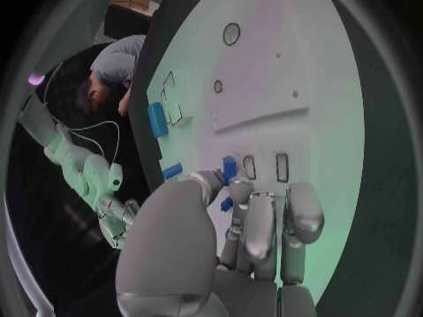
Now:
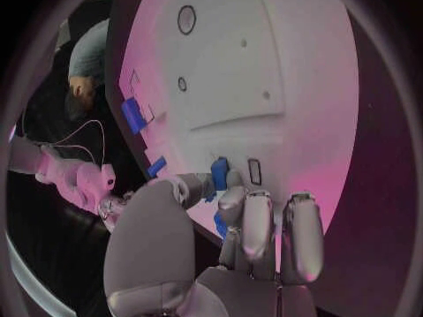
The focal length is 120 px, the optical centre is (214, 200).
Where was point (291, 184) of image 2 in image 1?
[315, 180]
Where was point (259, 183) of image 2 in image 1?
[285, 179]
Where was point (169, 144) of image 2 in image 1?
[189, 148]
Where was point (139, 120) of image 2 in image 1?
[162, 124]
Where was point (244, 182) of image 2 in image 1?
[268, 181]
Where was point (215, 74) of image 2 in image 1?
[252, 77]
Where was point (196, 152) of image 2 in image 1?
[219, 154]
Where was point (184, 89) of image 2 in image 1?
[219, 91]
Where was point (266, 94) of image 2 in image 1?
[294, 94]
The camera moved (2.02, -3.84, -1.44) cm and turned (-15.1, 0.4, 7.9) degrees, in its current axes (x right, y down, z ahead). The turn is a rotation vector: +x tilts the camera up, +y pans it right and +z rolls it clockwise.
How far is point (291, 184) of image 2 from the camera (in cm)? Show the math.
Match in image 1: (315, 180)
Lens distortion: too large to triangulate
Depth ≈ 9.4 cm
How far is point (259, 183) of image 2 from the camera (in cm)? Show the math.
Match in image 1: (285, 179)
Lens distortion: too large to triangulate
Depth ≈ 11.2 cm
